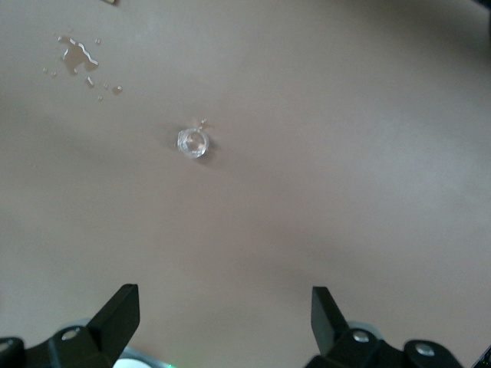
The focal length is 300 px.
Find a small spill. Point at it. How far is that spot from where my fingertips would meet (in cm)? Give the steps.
Where the fingertips would meet: pixel (227, 293), depth: about 16.4 cm
Small spill: pixel (75, 55), depth: about 52.4 cm
Ahead = object depth - fingertip depth = 52.4 - 16.4 = 36.0 cm
Right of the fingertips: about -29.5 cm
Down from the fingertips: about -29.1 cm
Total distance = sqrt(ahead^2 + right^2 + down^2) = sqrt(36.0^2 + (-29.5)^2 + (-29.1)^2) = 54.9 cm
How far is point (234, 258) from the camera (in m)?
0.608
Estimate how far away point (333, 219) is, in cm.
59.1
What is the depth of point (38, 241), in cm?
60.0
